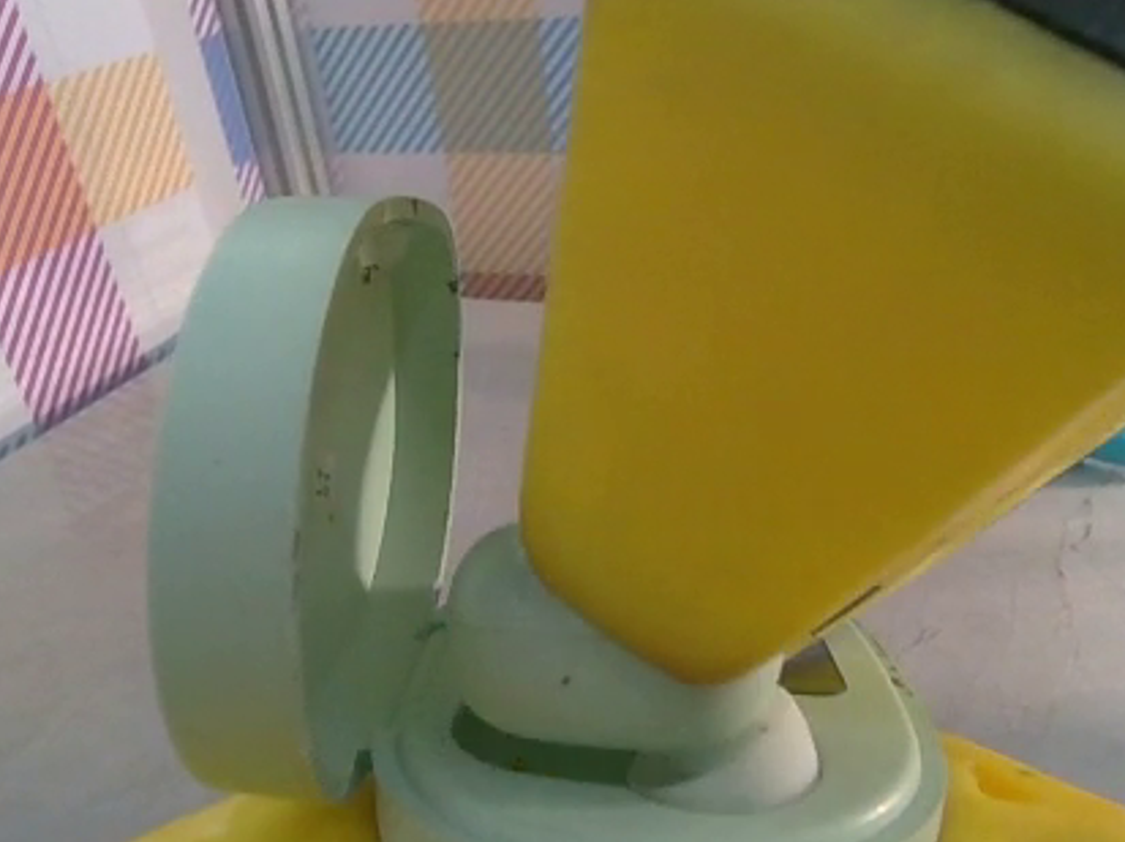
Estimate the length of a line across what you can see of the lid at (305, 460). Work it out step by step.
True size ~ 3.7 cm
Edge pixels: (272, 794), (331, 201)
Size in the image = sqrt((331 - 272)**2 + (794 - 201)**2) = 596 px
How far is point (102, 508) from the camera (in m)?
0.509
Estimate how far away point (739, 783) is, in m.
0.064
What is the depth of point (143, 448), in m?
0.560
